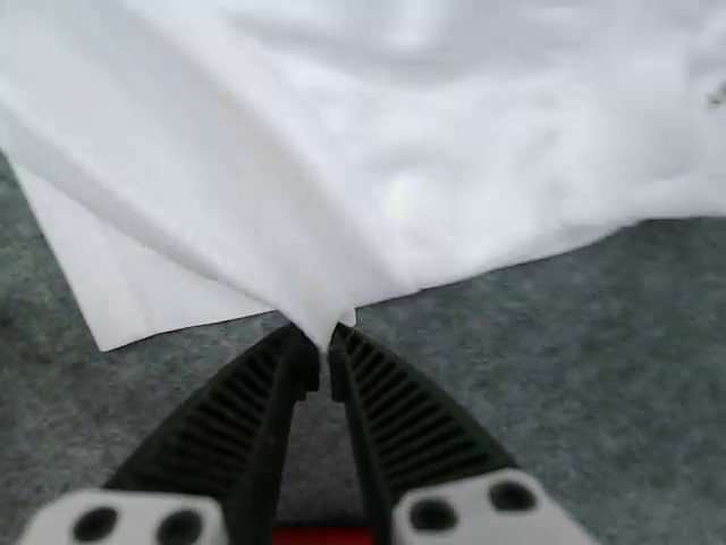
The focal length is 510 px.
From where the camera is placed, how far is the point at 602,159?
14.4 centimetres

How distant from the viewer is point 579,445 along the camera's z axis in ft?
0.624

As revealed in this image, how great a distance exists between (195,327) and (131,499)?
9.3 centimetres

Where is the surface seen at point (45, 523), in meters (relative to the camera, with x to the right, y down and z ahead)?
(-0.042, 0.035, 0.070)

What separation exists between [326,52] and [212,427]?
9.2cm

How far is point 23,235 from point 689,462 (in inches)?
9.51

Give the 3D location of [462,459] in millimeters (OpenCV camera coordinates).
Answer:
(17, 32, 85)

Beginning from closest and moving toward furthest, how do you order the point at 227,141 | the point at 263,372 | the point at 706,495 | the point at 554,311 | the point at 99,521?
the point at 99,521 → the point at 263,372 → the point at 227,141 → the point at 554,311 → the point at 706,495

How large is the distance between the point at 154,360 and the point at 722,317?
184 millimetres

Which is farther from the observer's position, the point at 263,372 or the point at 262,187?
the point at 262,187

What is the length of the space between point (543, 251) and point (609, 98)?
45 mm

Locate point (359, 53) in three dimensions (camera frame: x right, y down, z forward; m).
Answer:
(0.001, -0.054, 0.131)

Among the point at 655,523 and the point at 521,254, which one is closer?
the point at 521,254

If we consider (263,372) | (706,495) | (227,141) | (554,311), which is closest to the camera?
(263,372)

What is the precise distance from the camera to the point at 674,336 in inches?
6.64

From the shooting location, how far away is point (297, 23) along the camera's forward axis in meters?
0.127

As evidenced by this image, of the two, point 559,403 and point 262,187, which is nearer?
point 262,187

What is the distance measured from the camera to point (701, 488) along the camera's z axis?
20.2 cm

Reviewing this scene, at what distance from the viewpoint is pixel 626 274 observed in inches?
6.24

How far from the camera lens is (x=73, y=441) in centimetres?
18.2

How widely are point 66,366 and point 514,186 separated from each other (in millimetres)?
151

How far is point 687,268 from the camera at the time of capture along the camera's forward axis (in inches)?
6.20

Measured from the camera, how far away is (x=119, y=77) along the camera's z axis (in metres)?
0.134
